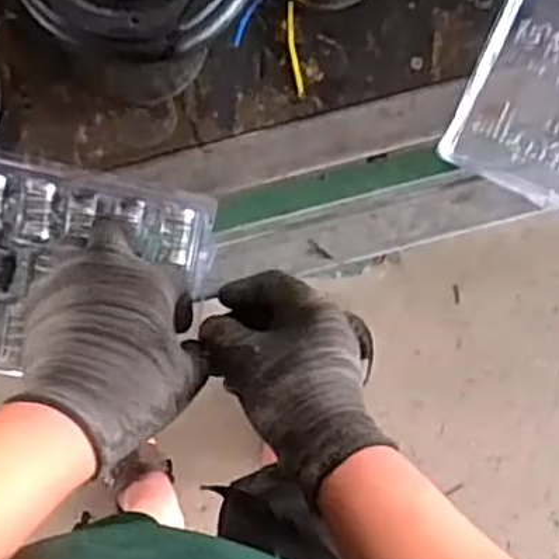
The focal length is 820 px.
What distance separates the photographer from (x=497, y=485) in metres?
1.42

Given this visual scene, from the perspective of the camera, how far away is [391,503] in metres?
0.42

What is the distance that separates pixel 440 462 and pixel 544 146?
0.93 meters

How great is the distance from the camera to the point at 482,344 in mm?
1410

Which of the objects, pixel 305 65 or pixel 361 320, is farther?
pixel 361 320

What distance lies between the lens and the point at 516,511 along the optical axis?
1416 mm

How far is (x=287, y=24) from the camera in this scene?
58.0 cm

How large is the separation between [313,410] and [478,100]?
0.26 meters

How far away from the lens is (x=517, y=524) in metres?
1.42

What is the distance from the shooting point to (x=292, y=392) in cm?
46.4

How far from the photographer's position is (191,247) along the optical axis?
0.55m

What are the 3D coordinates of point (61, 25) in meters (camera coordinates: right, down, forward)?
(-0.100, -0.114, 0.388)

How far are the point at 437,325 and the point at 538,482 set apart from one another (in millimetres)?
331

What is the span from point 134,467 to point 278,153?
84.4cm

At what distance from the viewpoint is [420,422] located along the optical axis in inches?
55.53

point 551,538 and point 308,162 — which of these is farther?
point 551,538

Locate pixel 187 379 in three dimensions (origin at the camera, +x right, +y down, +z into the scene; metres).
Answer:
(-0.054, 0.059, 0.475)

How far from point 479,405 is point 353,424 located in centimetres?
101.3

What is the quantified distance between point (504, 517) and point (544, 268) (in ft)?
1.41

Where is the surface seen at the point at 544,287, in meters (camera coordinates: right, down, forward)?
(0.444, 0.018, 1.425)
